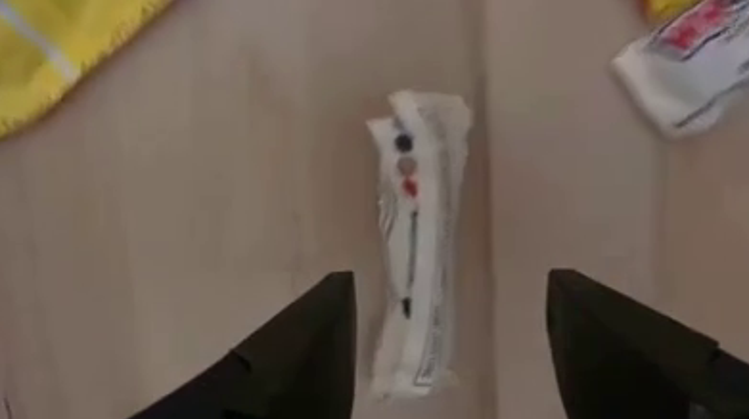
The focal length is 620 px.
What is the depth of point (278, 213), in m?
0.16
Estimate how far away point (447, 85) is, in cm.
15.8
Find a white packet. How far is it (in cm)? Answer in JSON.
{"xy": [418, 136], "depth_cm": 14.2}
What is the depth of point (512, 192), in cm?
16.4
